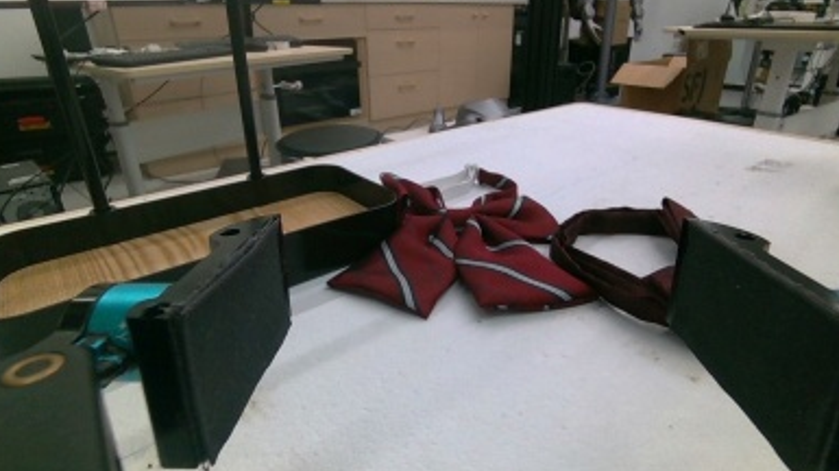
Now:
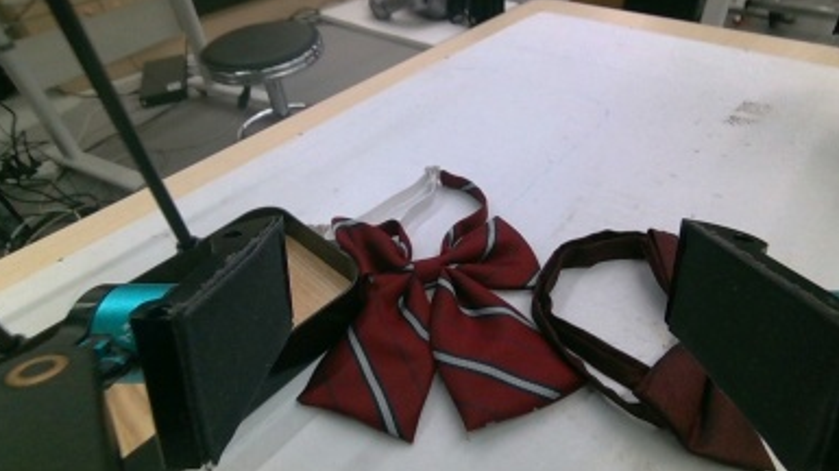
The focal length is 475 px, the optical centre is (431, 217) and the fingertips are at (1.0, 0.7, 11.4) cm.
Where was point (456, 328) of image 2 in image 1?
[479, 248]
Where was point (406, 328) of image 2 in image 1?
[434, 249]
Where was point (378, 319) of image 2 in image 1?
[409, 236]
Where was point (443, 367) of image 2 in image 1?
[464, 273]
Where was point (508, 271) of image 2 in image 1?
[532, 227]
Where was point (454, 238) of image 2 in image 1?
[485, 201]
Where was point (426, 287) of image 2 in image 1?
[456, 227]
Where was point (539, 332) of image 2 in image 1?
[556, 262]
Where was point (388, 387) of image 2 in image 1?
[412, 278]
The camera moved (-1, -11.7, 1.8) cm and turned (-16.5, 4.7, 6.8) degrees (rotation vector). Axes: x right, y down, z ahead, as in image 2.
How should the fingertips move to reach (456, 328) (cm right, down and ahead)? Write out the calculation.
In image 1: (479, 248)
Lens distortion: small
Corrected for the turn = (479, 248) rotated by (16.5, -4.7, -6.8) degrees = (436, 106)
Shift in y = 106 - 328 = -222 px
Pixels from centre = 106 - 217 = -111 px
Depth = (focal length * move down - pixels from centre * move ahead) / shift = (475 * (-11.7) - (-111) * 1.8) / (-222) = (-5557.5 - (-199.8)) / (-222) = -5357.7 / (-222) = 24.1 cm
Right of the camera = (x - centre x) * depth / focal length = (456 - 431) * 24.1 / 475 = 1.3 cm
Down from the camera = (y - centre y) * depth / focal length = (328 - 217) * 24.1 / 475 = 5.6 cm
Offset = (right, down, depth) - fingertips = (1.3, 5.6, 24.1) - (1.0, 0.7, 11.4) = (0.3, 4.9, 12.7) cm
Would the fingertips close on that exact spot? no
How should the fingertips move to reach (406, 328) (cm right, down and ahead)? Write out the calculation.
In image 1: (434, 249)
Lens distortion: small
Corrected for the turn = (434, 249) rotated by (16.5, -4.7, -6.8) degrees = (390, 112)
Shift in y = 112 - 328 = -216 px
Pixels from centre = 112 - 217 = -105 px
Depth = (focal length * move down - pixels from centre * move ahead) / shift = (475 * (-11.7) - (-105) * 1.8) / (-216) = (-5557.5 - (-189)) / (-216) = -5368.5 / (-216) = 24.9 cm
Right of the camera = (x - centre x) * depth / focal length = (406 - 431) * 24.9 / 475 = -1.3 cm
Down from the camera = (y - centre y) * depth / focal length = (328 - 217) * 24.9 / 475 = 5.8 cm
Offset = (right, down, depth) - fingertips = (-1.3, 5.8, 24.9) - (1.0, 0.7, 11.4) = (-2.3, 5.1, 13.5) cm
Would the fingertips close on that exact spot? no
